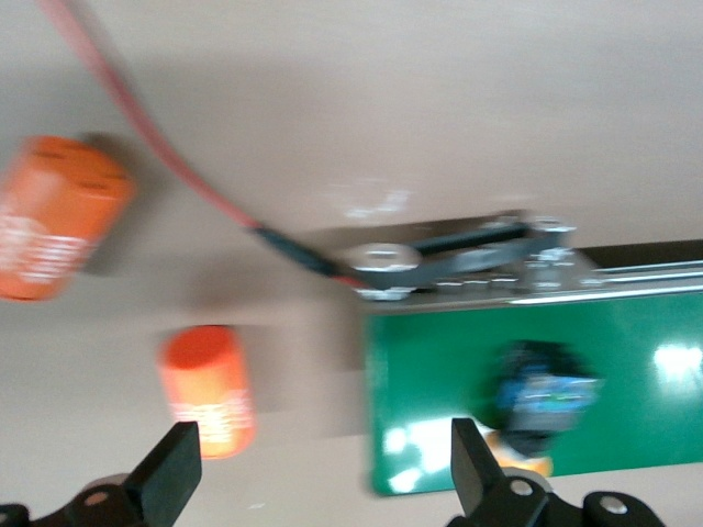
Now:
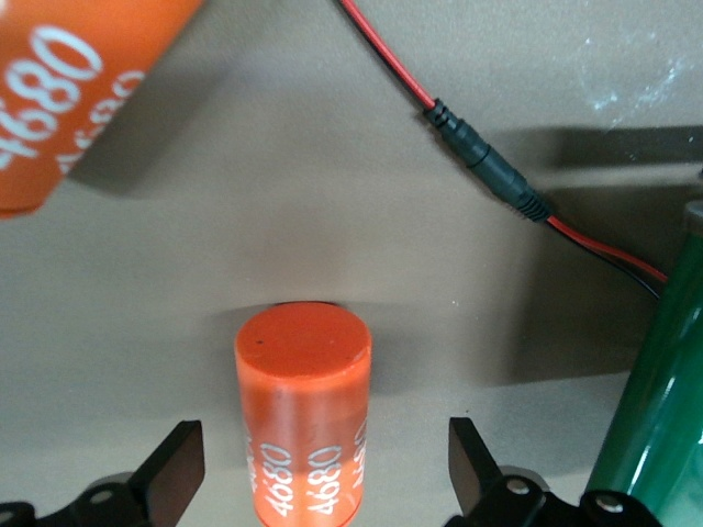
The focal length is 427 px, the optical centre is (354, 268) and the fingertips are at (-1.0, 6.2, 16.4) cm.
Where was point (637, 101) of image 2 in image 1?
[379, 212]
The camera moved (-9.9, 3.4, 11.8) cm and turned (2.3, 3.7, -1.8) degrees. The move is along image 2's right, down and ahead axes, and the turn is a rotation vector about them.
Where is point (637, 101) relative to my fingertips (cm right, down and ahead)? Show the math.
Match in image 1: (379, 212)
Lens distortion: small
With the camera's turn undone = (379, 212) rotated by (-2.3, -3.7, 1.8) degrees = (353, 230)
Disparity in x = 353 - 637 = -284 px
Pixels from centre = 353 - 354 = -1 px
Depth = (focal length * move right - pixels from centre * move ahead) / disparity = (427 * (-9.9) - (-1) * 11.8) / (-284) = (-4227.3 - (-11.8)) / (-284) = -4215.5 / (-284) = 14.8 cm
Right of the camera = (x - centre x) * depth / focal length = (637 - 354) * 14.8 / 427 = 9.8 cm
Down from the camera = (y - centre y) * depth / focal length = (101 - 268) * 14.8 / 427 = -5.8 cm
Offset = (right, down, depth) - fingertips = (9.8, -5.8, 14.8) - (-1.0, 6.2, 16.4) = (10.8, -12.0, -1.6) cm
Would closing now pinch that exact spot? no
